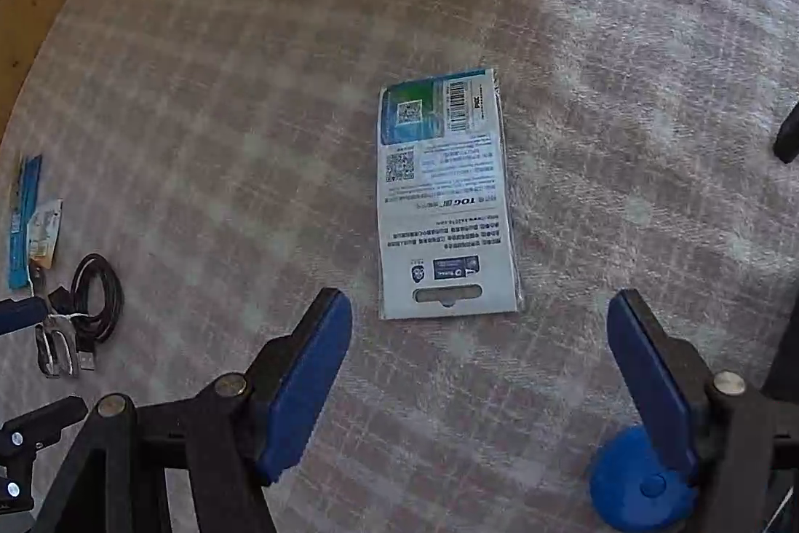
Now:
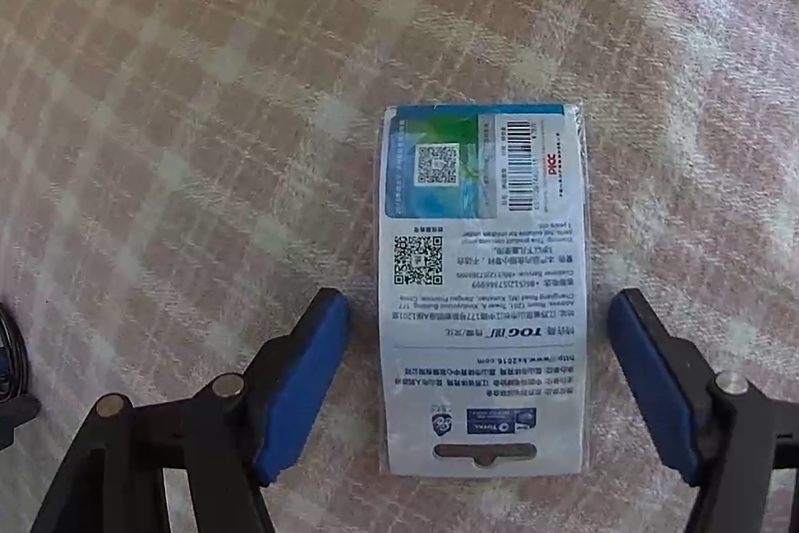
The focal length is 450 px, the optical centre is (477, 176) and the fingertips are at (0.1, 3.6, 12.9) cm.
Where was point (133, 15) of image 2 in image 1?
[215, 57]
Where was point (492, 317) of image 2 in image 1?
[443, 193]
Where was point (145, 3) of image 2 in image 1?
[222, 48]
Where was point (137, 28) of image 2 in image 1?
[219, 64]
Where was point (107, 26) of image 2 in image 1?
[196, 66]
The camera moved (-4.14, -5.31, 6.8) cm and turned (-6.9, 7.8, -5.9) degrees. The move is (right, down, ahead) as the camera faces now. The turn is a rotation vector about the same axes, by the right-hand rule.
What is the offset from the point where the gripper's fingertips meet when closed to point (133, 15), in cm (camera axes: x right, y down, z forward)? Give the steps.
In image 1: (215, 57)
Lens distortion: too large to triangulate
Depth by eye ≈ 13.5 cm
Right of the camera ≈ -14.1 cm
Down from the camera ≈ -6.6 cm
Offset = (right, down, depth) - fingertips = (-14.1, -6.6, 13.5) - (0.1, 3.6, 12.9) = (-14.2, -10.2, 0.6) cm
Between the fingers? no
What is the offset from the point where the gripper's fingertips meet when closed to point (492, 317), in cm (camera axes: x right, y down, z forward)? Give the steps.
In image 1: (443, 193)
Lens distortion: small
Corrected for the turn = (443, 193) rotated by (6.9, -7.8, 5.9) degrees = (381, 132)
Disparity in y = 132 - 317 = -185 px
Pixels from centre = 132 - 176 = -44 px
Depth = (focal length · move down - pixels from centre · move ahead) / disparity = (450 · (-5.31) - (-44) · 6.8) / (-185) = (-2389.5 - (-299.2)) / (-185) = -2090.3 / (-185) = 11.3 cm
Right of the camera = (x - centre x) · depth / focal length = (492 - 477) · 11.3 / 450 = 0.4 cm
Down from the camera = (y - centre y) · depth / focal length = (317 - 176) · 11.3 / 450 = 3.5 cm
Offset = (right, down, depth) - fingertips = (0.4, 3.5, 11.3) - (0.1, 3.6, 12.9) = (0.3, -0.1, -1.6) cm
Between the fingers? yes
